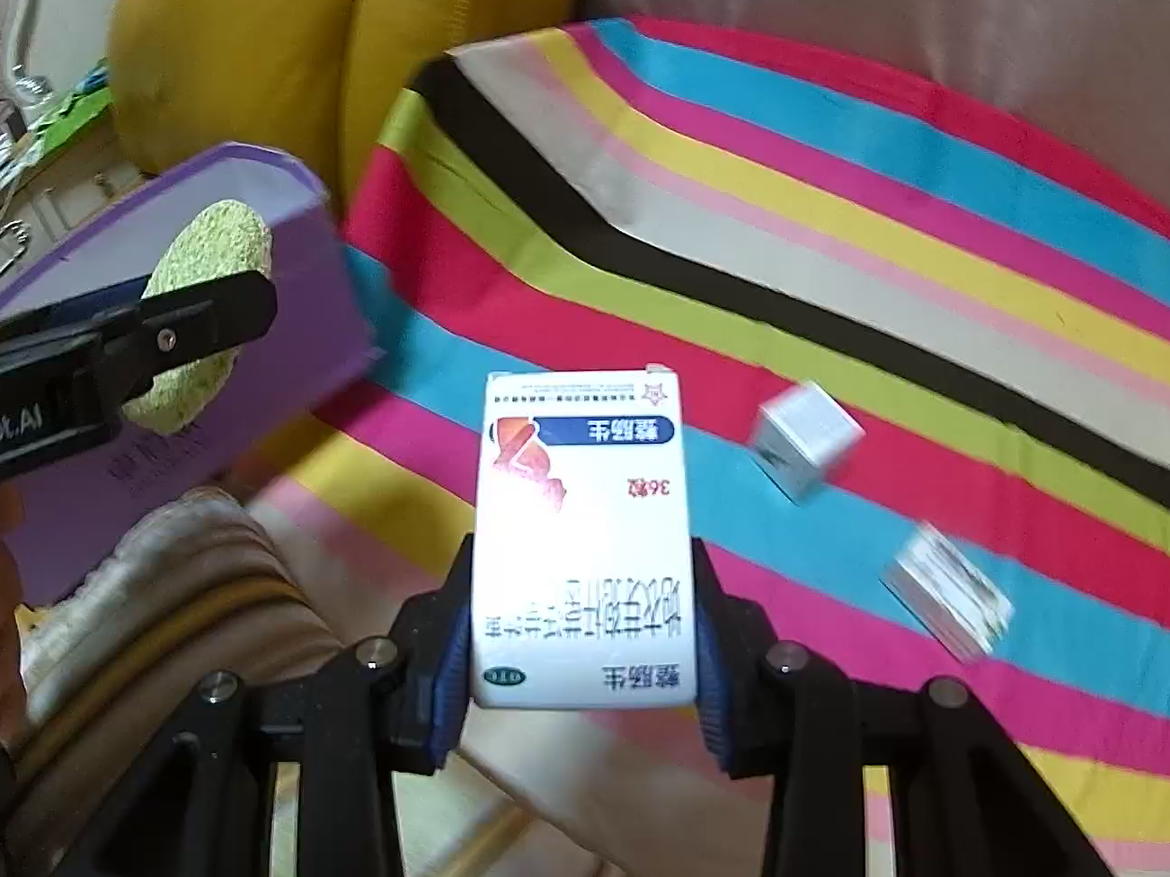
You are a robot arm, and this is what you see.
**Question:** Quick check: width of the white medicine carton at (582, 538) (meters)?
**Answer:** Approx. 0.039 m.

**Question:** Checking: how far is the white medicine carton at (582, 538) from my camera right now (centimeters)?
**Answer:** Approx. 9.7 cm.

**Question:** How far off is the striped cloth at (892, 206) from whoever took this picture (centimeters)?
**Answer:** Approx. 41.2 cm.

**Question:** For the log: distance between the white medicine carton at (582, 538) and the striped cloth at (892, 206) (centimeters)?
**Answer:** Approx. 46.3 cm.

